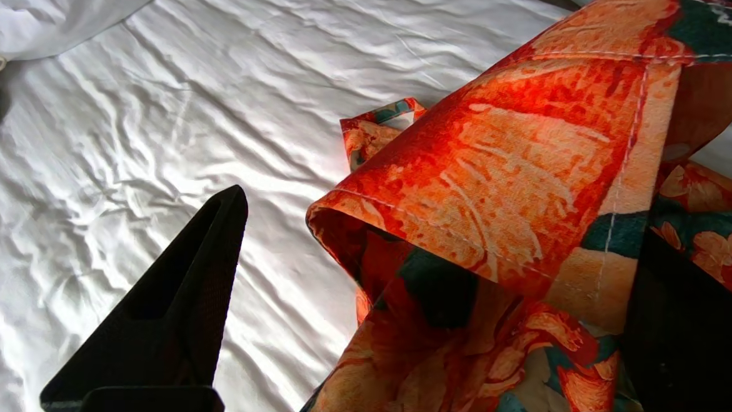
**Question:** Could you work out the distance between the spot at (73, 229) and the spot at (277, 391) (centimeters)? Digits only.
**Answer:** 33.8

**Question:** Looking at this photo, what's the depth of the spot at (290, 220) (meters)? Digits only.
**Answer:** 0.458

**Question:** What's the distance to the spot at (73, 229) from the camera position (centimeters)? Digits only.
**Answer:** 49.5

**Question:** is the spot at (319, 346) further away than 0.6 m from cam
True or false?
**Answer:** False

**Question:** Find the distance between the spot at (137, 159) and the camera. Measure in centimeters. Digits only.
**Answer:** 53.6

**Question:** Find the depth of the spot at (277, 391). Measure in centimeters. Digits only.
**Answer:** 36.8

